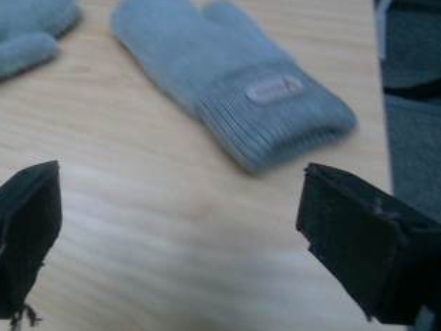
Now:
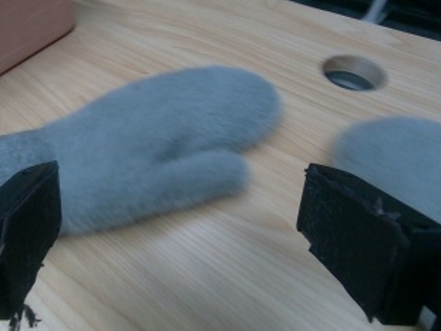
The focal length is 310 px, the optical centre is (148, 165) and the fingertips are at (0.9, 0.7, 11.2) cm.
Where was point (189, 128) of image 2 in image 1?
[6, 23]
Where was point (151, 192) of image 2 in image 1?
out of view
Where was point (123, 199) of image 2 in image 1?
out of view
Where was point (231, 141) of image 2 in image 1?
[39, 27]
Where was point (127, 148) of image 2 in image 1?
out of view
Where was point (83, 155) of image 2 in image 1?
out of view
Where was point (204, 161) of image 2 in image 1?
[18, 39]
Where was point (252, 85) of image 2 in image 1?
out of view
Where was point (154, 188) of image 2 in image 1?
out of view
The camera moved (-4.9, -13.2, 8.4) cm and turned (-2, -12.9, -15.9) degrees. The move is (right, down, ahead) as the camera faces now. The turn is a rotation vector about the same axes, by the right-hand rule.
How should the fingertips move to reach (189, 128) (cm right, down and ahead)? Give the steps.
Same point in image 1: (6, 23)
Lens distortion: small
Corrected for the turn = (6, 23) rotated by (2, 12.9, 15.9) degrees = (124, -4)
Disparity in y = -4 - 128 = -132 px
Pixels from centre = -4 - 165 = -169 px
Depth = (focal length * move down - pixels from centre * move ahead) / disparity = (310 * (-13.2) - (-169) * 8.4) / (-132) = (-4092 - (-1419.6)) / (-132) = -2672.4 / (-132) = 20.2 cm
Right of the camera = (x - centre x) * depth / focal length = (189 - 148) * 20.2 / 310 = 2.7 cm
Down from the camera = (y - centre y) * depth / focal length = (128 - 165) * 20.2 / 310 = -2.4 cm
Offset = (right, down, depth) - fingertips = (2.7, -2.4, 20.2) - (0.9, 0.7, 11.2) = (1.8, -3.1, 9.0) cm
Would the fingertips close on that exact spot? no
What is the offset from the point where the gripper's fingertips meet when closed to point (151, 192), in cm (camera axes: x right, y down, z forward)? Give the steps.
Same point in image 1: out of view, so can't triangulate
Estimated depth: about 17.6 cm
Right of the camera = (x - centre x) * depth / focal length = (151 - 148) * 17.6 / 310 = 0.2 cm
Down from the camera = (y - centre y) * depth / focal length = (192 - 165) * 17.6 / 310 = 1.5 cm
Offset = (right, down, depth) - fingertips = (0.2, 1.5, 17.6) - (0.9, 0.7, 11.2) = (-0.7, 0.8, 6.4) cm
Would the fingertips close on that exact spot? no
